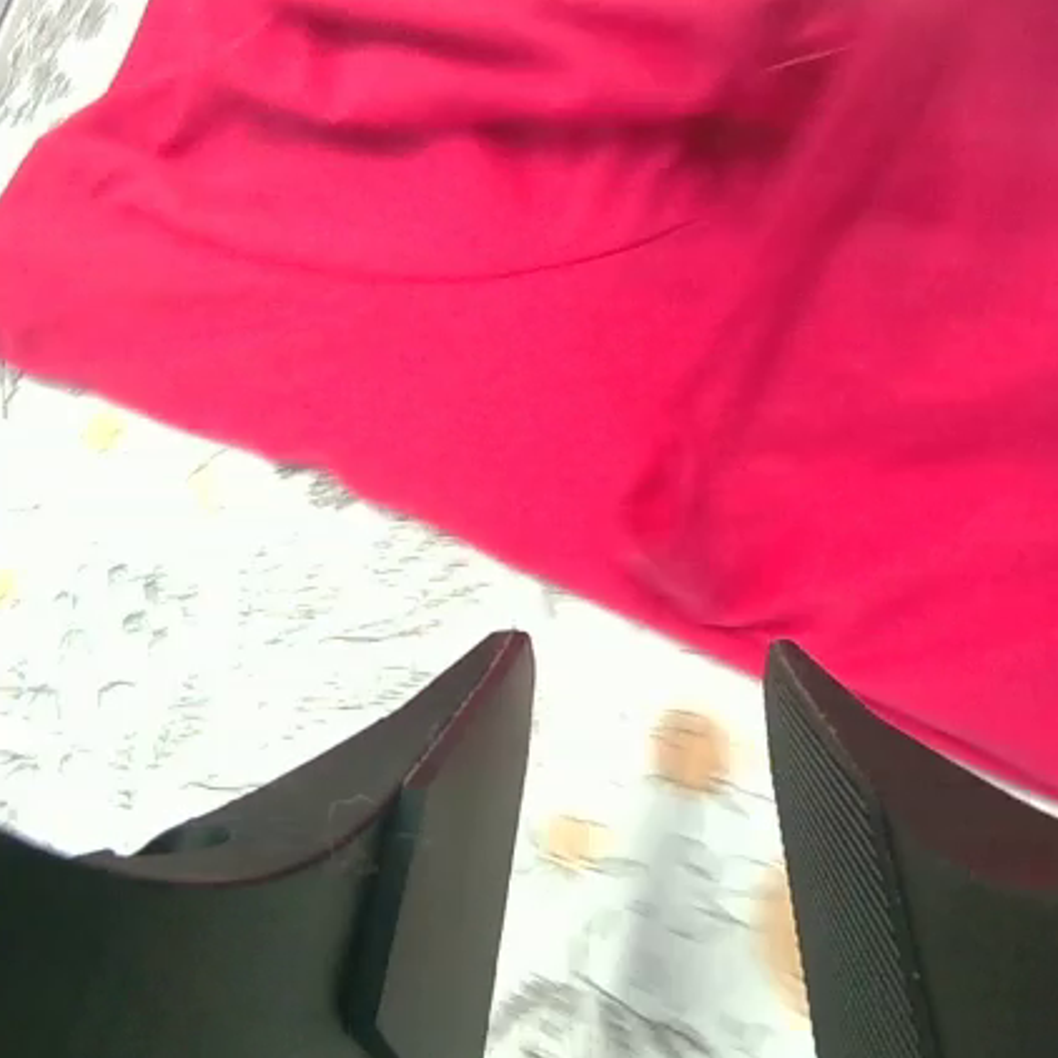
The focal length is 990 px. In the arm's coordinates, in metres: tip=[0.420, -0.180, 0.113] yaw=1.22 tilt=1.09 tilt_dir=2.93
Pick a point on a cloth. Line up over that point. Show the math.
Cloth: at (979, 297)
Going straight down, the gripper lands at: (747, 685)
Gap right in the picture ≈ 0.059 m
Gap up in the picture ≈ 0.092 m
Picture right, in the arm's axes = (cos(yaw), sin(yaw)) = (cos(1.22), sin(1.22)) = (0.344, 0.939)
Picture up, in the arm's axes = (-sin(yaw), cos(yaw)) = (-0.939, 0.344)
Move = gap right * picture right + gap up * picture up = 0.059 * (0.344, 0.939) + 0.092 * (-0.939, 0.344) = (-0.066, 0.087) m
Goal = tip + move = (0.420, -0.180) + (-0.066, 0.087) = (0.354, -0.093) m
Distance to move = sqrt((-0.066)^2 + 0.087^2) = 0.109 m
Lined up before the move (within 0.02 m)? 0.109 >= 0.02, so no
